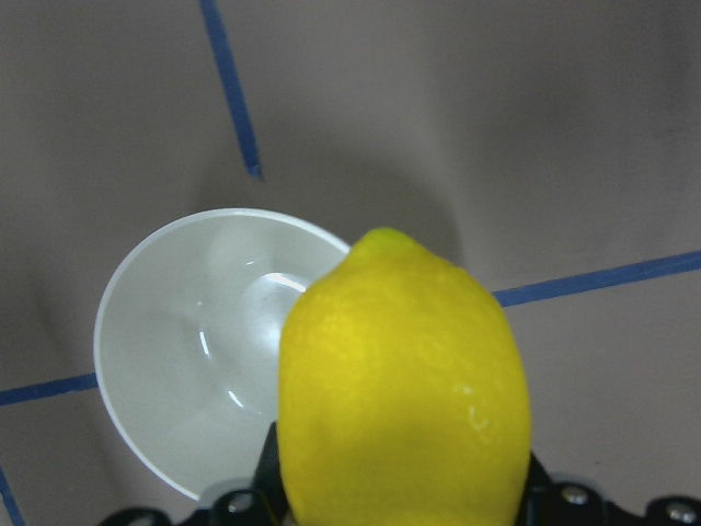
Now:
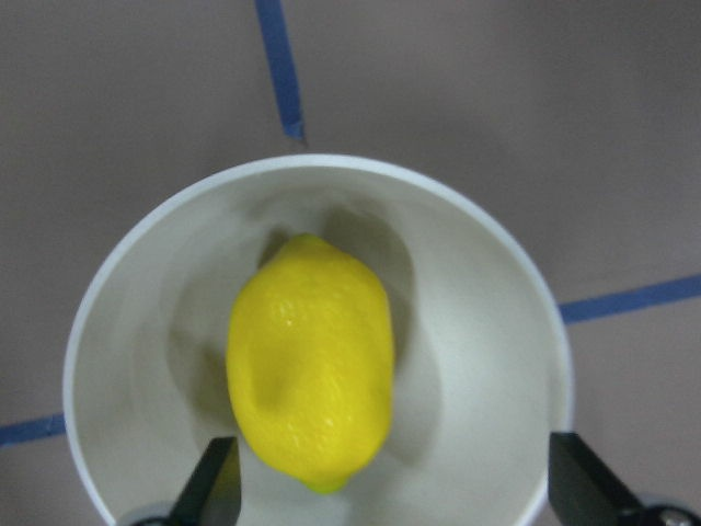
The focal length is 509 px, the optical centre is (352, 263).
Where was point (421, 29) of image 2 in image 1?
[341, 95]
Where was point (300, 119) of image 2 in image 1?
[258, 163]
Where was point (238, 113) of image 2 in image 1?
[214, 160]
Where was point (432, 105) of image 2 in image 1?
[352, 151]
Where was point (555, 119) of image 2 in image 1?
[446, 159]
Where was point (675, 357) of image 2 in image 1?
[552, 340]
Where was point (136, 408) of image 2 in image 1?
[143, 366]
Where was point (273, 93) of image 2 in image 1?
[238, 145]
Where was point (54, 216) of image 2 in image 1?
[94, 233]
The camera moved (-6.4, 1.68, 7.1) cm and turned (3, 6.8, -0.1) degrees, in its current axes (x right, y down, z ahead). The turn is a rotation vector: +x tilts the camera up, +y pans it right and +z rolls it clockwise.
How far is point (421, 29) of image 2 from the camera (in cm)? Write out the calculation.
In image 1: (341, 95)
Lens distortion: small
With the camera's turn undone = (341, 95) rotated by (-3, -6.8, 0.1) degrees = (281, 123)
Parallax in x = 281 - 421 = -140 px
Pixels from centre = 281 - 352 = -71 px
Depth = (focal length * move right - pixels from centre * move ahead) / parallax = (509 * (-6.4) - (-71) * 7.1) / (-140) = (-3257.6 - (-504.1)) / (-140) = -2753.5 / (-140) = 19.7 cm
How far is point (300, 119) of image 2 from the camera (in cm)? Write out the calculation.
In image 1: (258, 163)
Lens distortion: small
With the camera's turn undone = (258, 163) rotated by (-3, -6.8, 0.1) degrees = (195, 188)
Parallax in x = 195 - 300 = -105 px
Pixels from centre = 195 - 352 = -157 px
Depth = (focal length * move right - pixels from centre * move ahead) / parallax = (509 * (-6.4) - (-157) * 7.1) / (-105) = (-3257.6 - (-1114.7)) / (-105) = -2142.9 / (-105) = 20.4 cm
